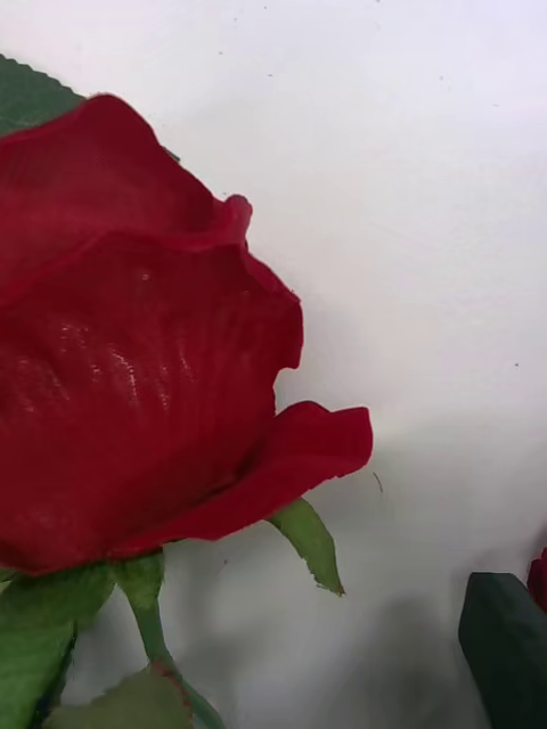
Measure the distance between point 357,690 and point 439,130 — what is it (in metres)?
0.15

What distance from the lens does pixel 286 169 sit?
122 millimetres

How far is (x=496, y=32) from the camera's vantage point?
0.438 feet

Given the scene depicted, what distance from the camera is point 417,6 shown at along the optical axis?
0.13 meters

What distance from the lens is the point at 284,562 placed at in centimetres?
11.1

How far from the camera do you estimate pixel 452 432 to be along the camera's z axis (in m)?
0.12

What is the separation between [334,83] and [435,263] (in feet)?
0.19

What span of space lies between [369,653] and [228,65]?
0.527ft

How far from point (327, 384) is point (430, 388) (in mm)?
28

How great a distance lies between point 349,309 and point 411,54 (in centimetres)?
8.0

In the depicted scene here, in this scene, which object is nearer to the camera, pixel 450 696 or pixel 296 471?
pixel 296 471

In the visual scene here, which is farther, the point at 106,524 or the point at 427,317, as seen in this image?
the point at 427,317

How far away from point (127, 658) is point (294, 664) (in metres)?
0.04

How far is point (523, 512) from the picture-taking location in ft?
0.39

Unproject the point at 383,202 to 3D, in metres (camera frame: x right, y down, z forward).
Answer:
(0.031, -0.045, 0.124)

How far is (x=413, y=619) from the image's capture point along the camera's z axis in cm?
11.2

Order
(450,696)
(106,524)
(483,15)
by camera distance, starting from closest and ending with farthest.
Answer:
1. (106,524)
2. (450,696)
3. (483,15)

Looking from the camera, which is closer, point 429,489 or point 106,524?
point 106,524

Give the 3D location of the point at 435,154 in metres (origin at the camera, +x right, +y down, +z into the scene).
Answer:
(0.047, -0.060, 0.127)

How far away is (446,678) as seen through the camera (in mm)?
112

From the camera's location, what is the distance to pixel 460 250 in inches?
4.91

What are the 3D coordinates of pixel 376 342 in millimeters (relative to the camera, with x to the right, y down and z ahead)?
(28, -6, 119)

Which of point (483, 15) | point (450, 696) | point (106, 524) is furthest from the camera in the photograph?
point (483, 15)
